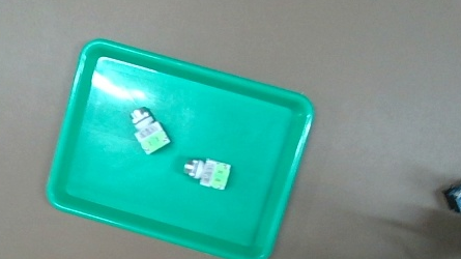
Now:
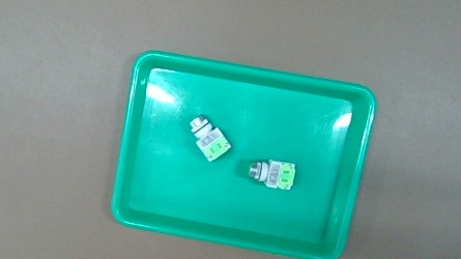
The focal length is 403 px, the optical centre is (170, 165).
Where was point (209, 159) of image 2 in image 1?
[147, 151]
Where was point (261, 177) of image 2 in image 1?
[196, 175]
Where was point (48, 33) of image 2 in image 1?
[1, 11]
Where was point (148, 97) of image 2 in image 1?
[94, 85]
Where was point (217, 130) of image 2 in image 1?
[156, 123]
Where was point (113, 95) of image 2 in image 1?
[60, 79]
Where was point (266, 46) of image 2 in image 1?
[214, 46]
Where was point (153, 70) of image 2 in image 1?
[101, 59]
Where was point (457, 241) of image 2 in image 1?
[381, 257]
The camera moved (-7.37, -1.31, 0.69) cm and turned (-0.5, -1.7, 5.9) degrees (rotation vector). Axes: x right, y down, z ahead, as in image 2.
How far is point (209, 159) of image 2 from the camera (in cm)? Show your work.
Match in image 1: (147, 151)
Lens distortion: small
With the camera's turn undone = (147, 151) rotated by (0.5, 1.7, -5.9) degrees = (157, 149)
Shift in x = 157 - 209 = -52 px
Pixels from centre = 157 - 170 = -13 px
Depth = (focal length * move right - pixels from centre * move ahead) / shift = (403 * (-7.37) - (-13) * 0.69) / (-52) = (-2970.11 - (-8.97)) / (-52) = -2961.14 / (-52) = 56.9 cm
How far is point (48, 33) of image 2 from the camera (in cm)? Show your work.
Match in image 1: (1, 11)
Lens distortion: small
With the camera's turn undone = (1, 11) rotated by (0.5, 1.7, -5.9) degrees = (-1, 26)
Shift in x = -1 - 48 = -49 px
Pixels from centre = -1 - 170 = -171 px
Depth = (focal length * move right - pixels from centre * move ahead) / shift = (403 * (-7.37) - (-171) * 0.69) / (-49) = (-2970.11 - (-117.99)) / (-49) = -2852.12 / (-49) = 58.2 cm
